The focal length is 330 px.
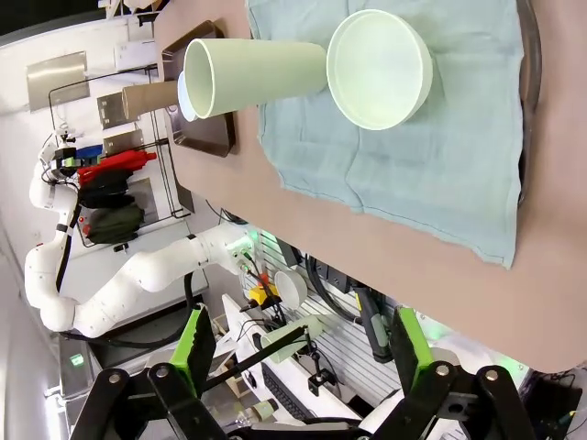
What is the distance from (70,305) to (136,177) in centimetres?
339.7

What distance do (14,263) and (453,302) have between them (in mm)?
4649

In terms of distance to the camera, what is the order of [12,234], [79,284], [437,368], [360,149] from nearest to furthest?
[437,368] < [360,149] < [12,234] < [79,284]

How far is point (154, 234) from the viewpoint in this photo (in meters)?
4.245

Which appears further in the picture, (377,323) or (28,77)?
(28,77)

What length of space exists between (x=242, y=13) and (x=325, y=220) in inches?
15.22

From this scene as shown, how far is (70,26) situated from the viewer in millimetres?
2695

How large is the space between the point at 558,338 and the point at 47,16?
460.4 centimetres

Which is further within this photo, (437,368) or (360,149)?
(360,149)

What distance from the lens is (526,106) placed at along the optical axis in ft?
0.670

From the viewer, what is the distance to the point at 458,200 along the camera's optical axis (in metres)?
0.282

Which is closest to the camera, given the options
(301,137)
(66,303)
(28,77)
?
(301,137)

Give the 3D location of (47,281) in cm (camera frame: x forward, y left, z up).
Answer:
(80.9, 74.9, -16.9)

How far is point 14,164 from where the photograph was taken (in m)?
2.868

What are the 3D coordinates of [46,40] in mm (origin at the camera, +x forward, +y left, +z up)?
(2592, 2810, 2101)

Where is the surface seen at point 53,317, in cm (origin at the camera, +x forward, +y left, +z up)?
(78.6, 71.6, -27.3)

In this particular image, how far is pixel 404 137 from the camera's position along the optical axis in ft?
1.071

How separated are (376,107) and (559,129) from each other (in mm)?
176

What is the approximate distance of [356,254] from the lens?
46.9cm

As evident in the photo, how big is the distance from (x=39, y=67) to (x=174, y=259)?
358.4 cm

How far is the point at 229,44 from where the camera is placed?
29.6cm

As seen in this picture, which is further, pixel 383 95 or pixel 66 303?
pixel 66 303

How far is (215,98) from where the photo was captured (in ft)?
0.987
